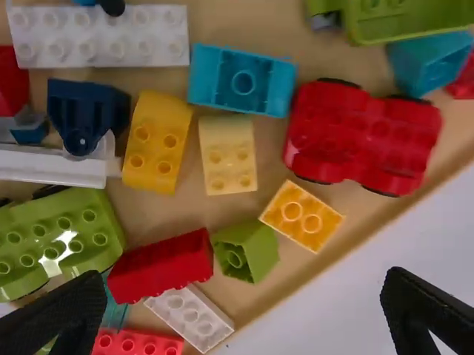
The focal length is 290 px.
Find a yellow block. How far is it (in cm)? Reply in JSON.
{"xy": [226, 136], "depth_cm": 17.5}
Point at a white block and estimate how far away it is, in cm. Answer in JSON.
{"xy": [185, 308], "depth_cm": 21.2}
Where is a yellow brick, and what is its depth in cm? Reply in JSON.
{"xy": [161, 116], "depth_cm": 16.8}
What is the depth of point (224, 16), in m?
0.174
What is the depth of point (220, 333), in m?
0.219
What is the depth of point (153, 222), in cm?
20.5
